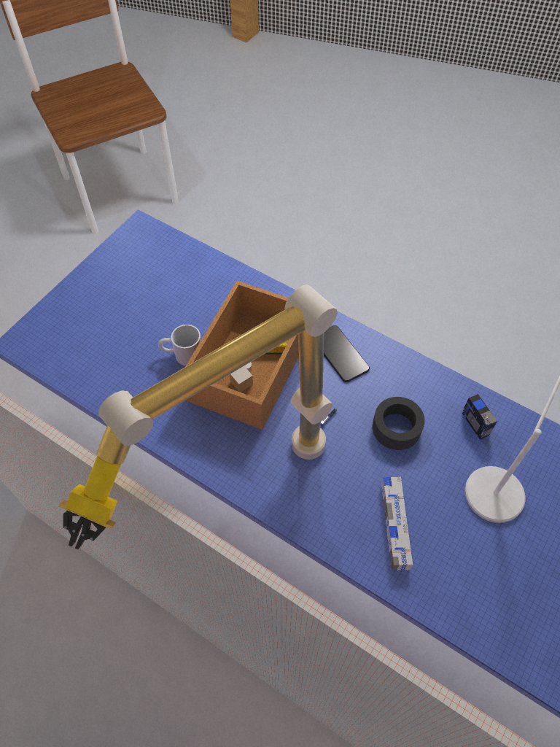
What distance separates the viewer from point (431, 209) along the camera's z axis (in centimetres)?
301.7

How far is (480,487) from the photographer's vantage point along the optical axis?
1.501 m

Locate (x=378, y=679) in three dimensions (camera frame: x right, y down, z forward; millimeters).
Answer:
(156, 486, 1077)

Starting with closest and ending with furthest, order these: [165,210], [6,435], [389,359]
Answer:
[6,435]
[389,359]
[165,210]

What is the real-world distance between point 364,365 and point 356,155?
6.030ft

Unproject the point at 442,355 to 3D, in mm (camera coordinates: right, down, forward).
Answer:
(622, -69, 2600)

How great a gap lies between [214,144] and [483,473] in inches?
90.86

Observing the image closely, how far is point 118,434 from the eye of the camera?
41.06 inches

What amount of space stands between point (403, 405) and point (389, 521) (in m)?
0.283

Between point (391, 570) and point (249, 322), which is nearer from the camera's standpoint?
point (391, 570)

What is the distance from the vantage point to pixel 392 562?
1.400 meters

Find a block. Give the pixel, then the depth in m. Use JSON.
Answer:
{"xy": [241, 378], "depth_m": 1.619}

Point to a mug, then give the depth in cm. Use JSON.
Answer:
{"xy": [182, 339], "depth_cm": 170.1}

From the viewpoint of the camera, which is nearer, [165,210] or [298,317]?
[298,317]

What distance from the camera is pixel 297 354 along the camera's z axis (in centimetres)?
168.2

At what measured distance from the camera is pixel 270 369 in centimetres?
168.1

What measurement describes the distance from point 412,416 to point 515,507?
29.8cm

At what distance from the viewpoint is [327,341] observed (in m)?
1.720

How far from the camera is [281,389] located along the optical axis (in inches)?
64.67
